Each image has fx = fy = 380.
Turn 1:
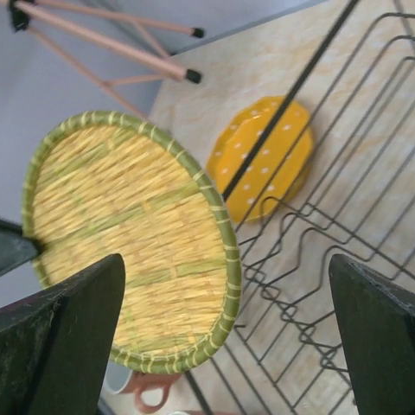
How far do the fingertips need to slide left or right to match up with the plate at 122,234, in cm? 7.1 left
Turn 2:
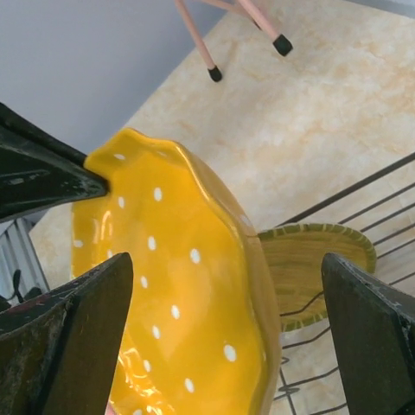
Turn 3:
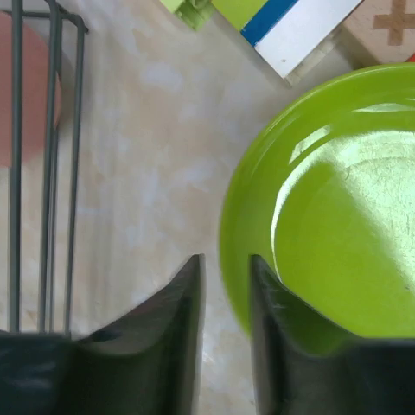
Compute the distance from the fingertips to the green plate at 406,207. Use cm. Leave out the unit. 8.8
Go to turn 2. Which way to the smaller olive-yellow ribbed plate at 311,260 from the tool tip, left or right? right
